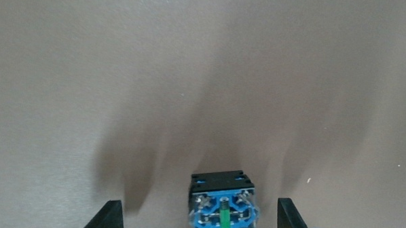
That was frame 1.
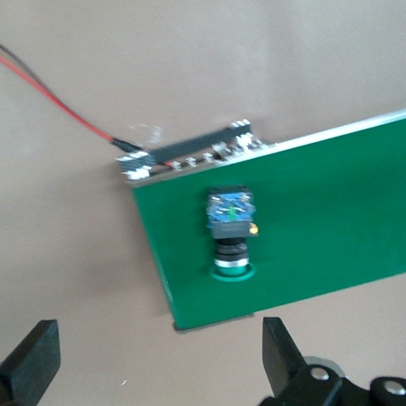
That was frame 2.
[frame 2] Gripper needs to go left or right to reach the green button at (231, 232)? right
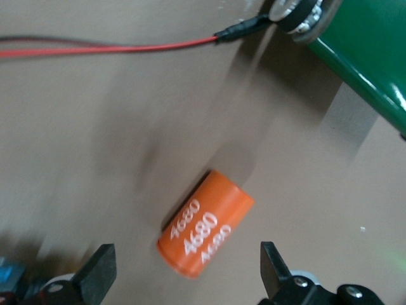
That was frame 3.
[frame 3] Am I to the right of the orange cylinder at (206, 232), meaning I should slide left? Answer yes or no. no
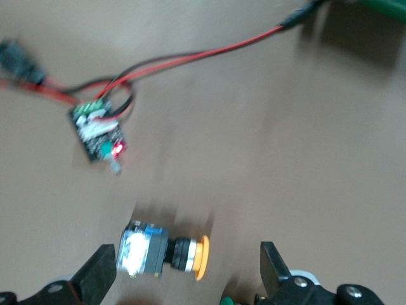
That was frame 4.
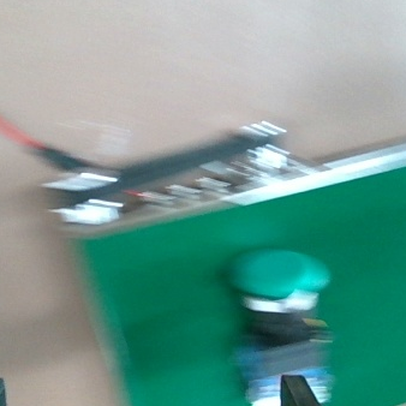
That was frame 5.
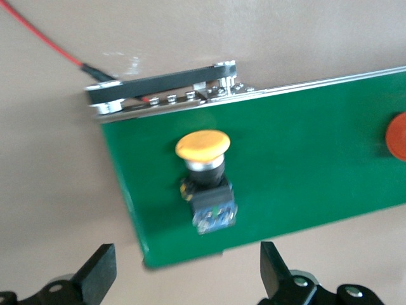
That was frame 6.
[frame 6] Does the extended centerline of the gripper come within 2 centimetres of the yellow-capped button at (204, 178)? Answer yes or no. no
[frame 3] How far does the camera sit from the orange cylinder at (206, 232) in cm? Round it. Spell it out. nineteen centimetres
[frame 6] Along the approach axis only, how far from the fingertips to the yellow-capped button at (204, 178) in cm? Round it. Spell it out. three centimetres
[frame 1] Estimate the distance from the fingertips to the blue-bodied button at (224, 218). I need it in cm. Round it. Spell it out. three centimetres
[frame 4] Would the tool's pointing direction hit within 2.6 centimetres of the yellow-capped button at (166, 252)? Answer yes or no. no
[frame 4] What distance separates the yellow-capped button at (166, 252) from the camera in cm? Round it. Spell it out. twenty-two centimetres
